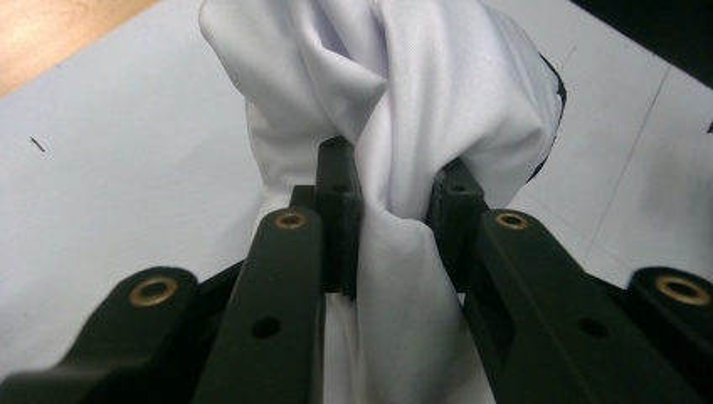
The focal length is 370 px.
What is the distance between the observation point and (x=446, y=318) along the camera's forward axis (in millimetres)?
82

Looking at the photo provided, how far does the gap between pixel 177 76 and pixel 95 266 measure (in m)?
0.144

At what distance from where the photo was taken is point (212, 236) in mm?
234

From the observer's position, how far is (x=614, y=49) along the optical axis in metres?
0.373

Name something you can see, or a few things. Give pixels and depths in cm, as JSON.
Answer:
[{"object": "cloth", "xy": [402, 93], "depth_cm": 8.5}]

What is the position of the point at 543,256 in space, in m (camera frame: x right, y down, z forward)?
(0.035, 0.010, 0.069)

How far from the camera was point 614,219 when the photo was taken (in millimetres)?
299

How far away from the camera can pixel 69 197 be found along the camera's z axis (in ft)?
0.740

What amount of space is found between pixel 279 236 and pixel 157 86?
0.248 metres

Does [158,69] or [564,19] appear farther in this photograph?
[564,19]

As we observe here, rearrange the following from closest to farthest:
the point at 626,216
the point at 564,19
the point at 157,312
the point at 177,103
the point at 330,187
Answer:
1. the point at 157,312
2. the point at 330,187
3. the point at 177,103
4. the point at 626,216
5. the point at 564,19

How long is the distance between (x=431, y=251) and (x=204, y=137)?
0.729 ft

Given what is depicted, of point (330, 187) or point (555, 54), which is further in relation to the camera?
point (555, 54)

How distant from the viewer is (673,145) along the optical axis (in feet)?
1.115

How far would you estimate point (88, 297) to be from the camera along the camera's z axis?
209 millimetres

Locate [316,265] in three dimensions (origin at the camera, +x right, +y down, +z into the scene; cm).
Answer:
(-0.7, 1.1, 6.6)

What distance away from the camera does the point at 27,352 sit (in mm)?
194

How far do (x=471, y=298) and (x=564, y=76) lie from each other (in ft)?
1.133
